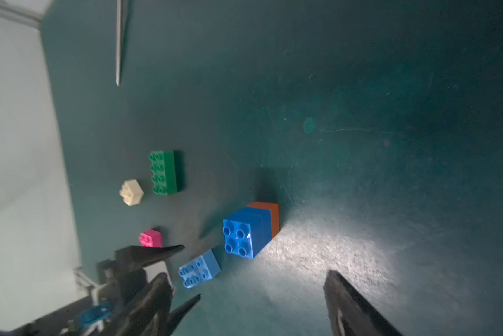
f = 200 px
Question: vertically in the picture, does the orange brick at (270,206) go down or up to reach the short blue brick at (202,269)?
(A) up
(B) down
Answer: B

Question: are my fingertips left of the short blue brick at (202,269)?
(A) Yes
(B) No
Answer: B

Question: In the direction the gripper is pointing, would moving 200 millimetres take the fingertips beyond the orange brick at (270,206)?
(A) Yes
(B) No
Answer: A

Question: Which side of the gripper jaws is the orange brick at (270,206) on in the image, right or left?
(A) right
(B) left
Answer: A

